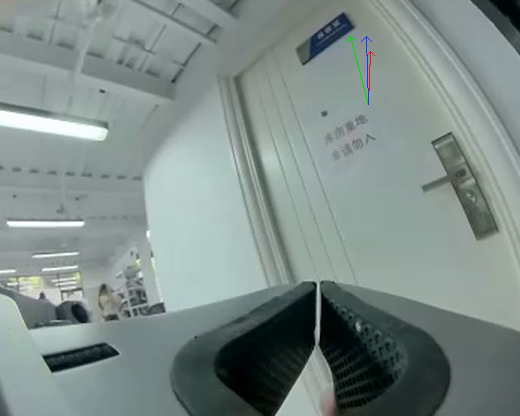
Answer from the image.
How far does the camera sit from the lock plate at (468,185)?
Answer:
About 47.1 cm
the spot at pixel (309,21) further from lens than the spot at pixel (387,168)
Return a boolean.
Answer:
True
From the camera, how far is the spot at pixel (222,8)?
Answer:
About 119.0 cm
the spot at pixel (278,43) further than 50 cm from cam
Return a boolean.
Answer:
True
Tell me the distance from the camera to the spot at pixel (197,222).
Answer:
About 143.0 cm
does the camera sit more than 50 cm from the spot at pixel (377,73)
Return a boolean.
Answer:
True
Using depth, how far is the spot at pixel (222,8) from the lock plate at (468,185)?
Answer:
About 171.1 cm
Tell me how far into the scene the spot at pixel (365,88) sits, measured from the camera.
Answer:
About 69.4 cm
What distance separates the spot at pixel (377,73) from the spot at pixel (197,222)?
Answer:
About 125.4 cm
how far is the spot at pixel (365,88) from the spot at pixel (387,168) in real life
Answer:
About 31.7 cm
